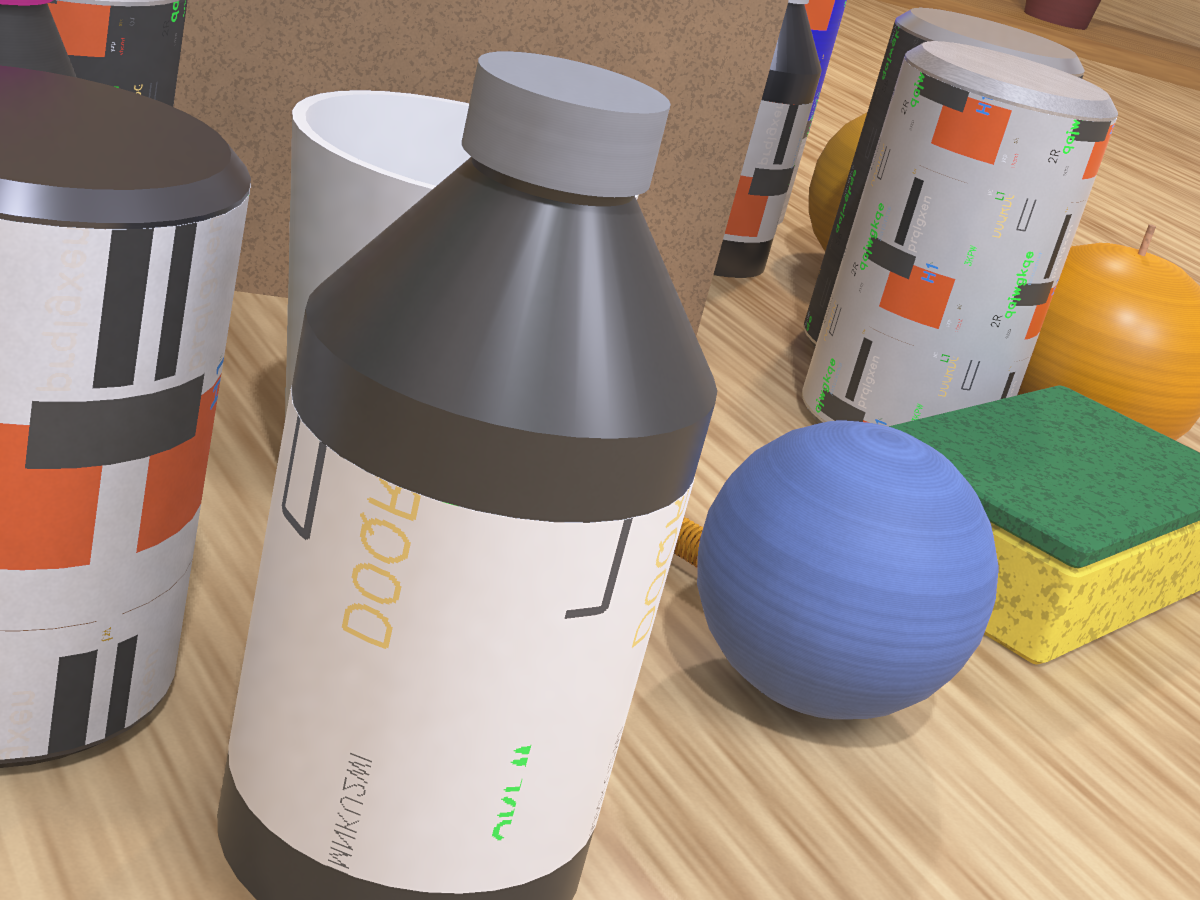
Along the camera's viewing axis, the ball seen at (847, 570) is 35.4 centimetres out.
Seen from the camera, pixel (362, 645) lies at a depth of 26.7 centimetres.
For the bottle seen at (471, 517) versus the sponge seen at (1074, 514), the deeper object is the sponge.
Of pixel (138, 578) and the can seen at (957, 235), the one farther from the camera is the can seen at (957, 235).
In this photo, of pixel (178, 680) and pixel (85, 197), the one closer to the camera is pixel (85, 197).
